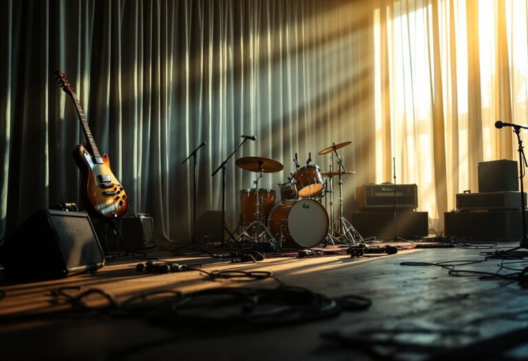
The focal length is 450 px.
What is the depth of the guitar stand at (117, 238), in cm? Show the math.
Edges: (117, 219), (119, 251)
True span ≈ 28.6 cm
Span in pixels = √((119 − 117)² + (251 − 219)²) = 32 px
Depth = focal length × true span / span in pixels = 450 × 28.6 / 32 = 402.2 cm
